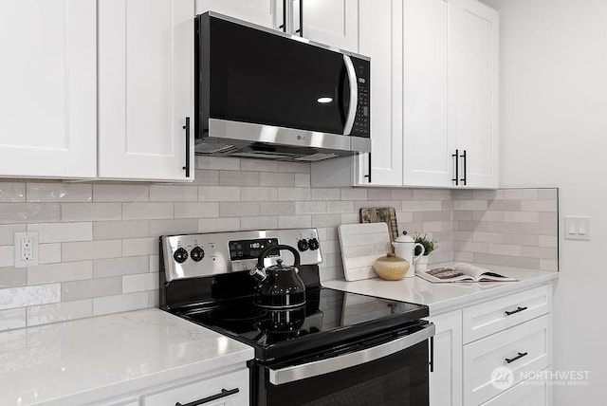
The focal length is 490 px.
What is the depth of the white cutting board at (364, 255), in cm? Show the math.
Edges: (364, 223), (364, 279)
Physical span ≈ 27.5 cm
Span in the image = 279 - 223 = 56 px
Distance from the camera = focal length · physical span / span in the image = 490 · 27.5 / 56 = 240.6 cm
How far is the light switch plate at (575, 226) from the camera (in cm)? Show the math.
Edges: (564, 228), (589, 228)
Physical span ≈ 13.3 cm
Span in the image = 589 - 564 = 25 px
Distance from the camera = focal length · physical span / span in the image = 490 · 13.3 / 25 = 260.7 cm
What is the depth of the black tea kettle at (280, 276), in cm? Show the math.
Edges: (277, 244), (277, 309)
Physical span ≈ 23.3 cm
Span in the image = 309 - 244 = 65 px
Distance from the camera = focal length · physical span / span in the image = 490 · 23.3 / 65 = 175.6 cm
